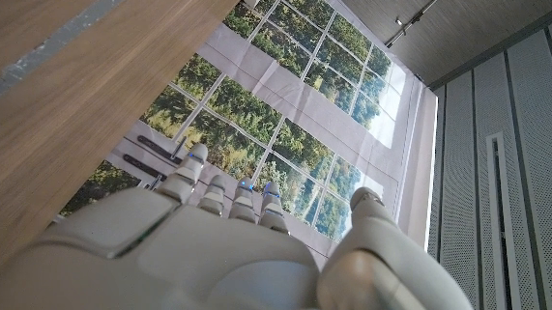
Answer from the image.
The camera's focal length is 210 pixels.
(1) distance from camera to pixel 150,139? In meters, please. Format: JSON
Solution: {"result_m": 0.472}
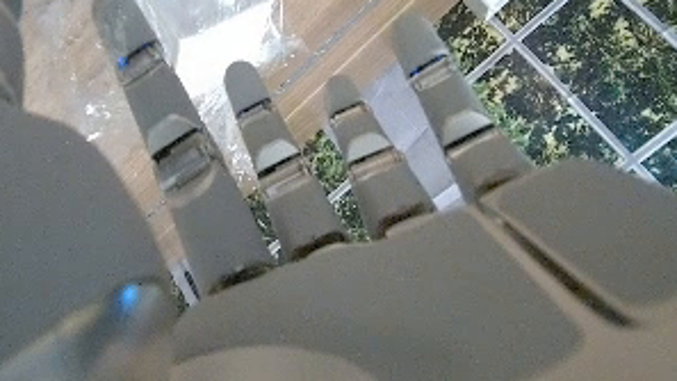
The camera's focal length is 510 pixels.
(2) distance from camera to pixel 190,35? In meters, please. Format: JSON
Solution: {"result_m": 0.219}
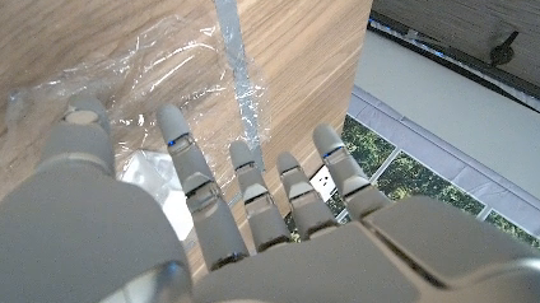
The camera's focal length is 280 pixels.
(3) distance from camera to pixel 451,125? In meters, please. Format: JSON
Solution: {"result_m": 1.550}
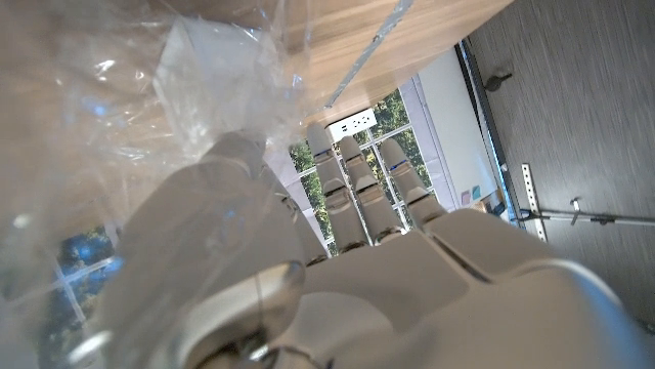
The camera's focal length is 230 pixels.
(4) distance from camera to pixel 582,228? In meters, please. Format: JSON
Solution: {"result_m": 1.311}
